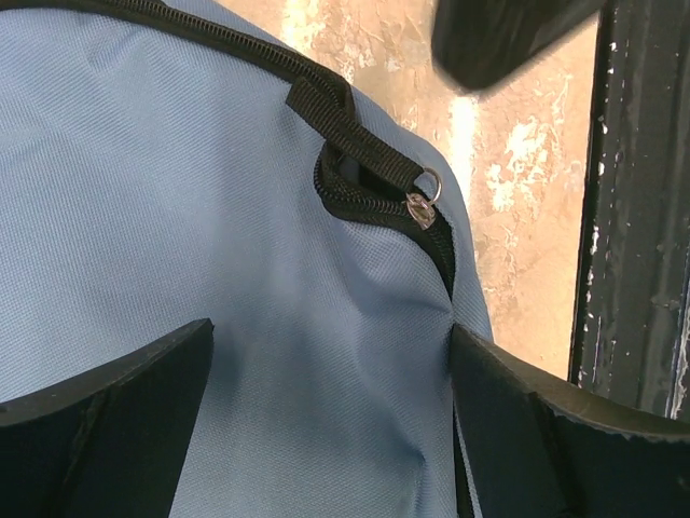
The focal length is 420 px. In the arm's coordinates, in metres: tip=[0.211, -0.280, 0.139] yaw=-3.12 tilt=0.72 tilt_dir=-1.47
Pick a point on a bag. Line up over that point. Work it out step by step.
Bag: at (195, 173)
Going straight down, the gripper lands at: (333, 321)
Error right in the picture ≈ -0.052 m
Error up in the picture ≈ 0.056 m
Picture right, in the arm's axes = (cos(yaw), sin(yaw)) = (cos(-3.12), sin(-3.12)) = (-1.000, -0.022)
Picture up, in the arm's axes = (-sin(yaw), cos(yaw)) = (0.022, -1.000)
Move = error right * picture right + error up * picture up = -0.052 * (-1.000, -0.022) + 0.056 * (0.022, -1.000) = (0.053, -0.055) m
New position = tip + move = (0.211, -0.280) + (0.053, -0.055) = (0.264, -0.335) m
Distance to move = sqrt(0.053^2 + (-0.055)^2) = 0.076 m
Lined up to begin with (within 0.02 m)? 0.076 >= 0.02, so no
